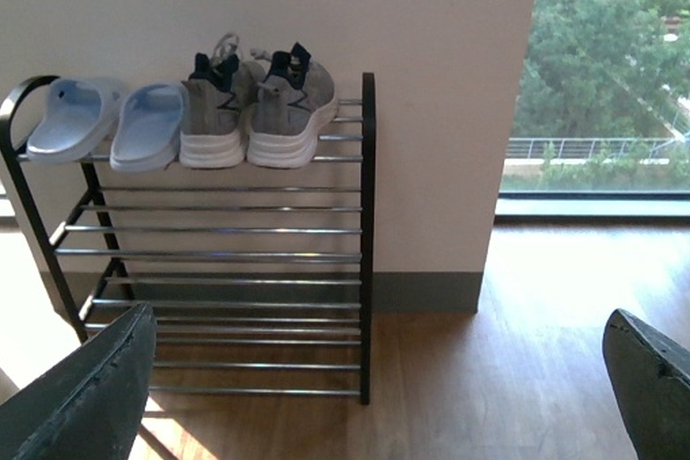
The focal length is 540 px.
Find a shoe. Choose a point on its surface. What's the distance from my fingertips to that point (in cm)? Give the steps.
Where the fingertips would meet: pixel (378, 323), depth ≈ 10.0 cm
Shoe: pixel (298, 103), depth ≈ 66.1 cm
Ahead = object depth - fingertip depth = 66.1 - 10.0 = 56.1 cm
Right of the fingertips ≈ -5.3 cm
Down from the fingertips ≈ -14.2 cm
Distance = √(ahead² + right² + down²) = √(56.1² + (-5.3)² + (-14.2)²) = 58.1 cm
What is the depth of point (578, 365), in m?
1.045
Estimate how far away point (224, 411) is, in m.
0.955
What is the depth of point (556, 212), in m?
1.340
